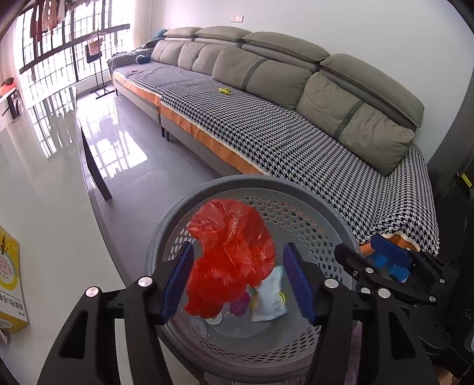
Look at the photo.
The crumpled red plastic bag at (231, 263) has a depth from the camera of 5.4 inches.
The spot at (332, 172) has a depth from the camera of 28.1 inches.
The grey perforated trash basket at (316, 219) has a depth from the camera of 10.1 inches.
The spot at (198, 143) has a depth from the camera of 39.9 inches.
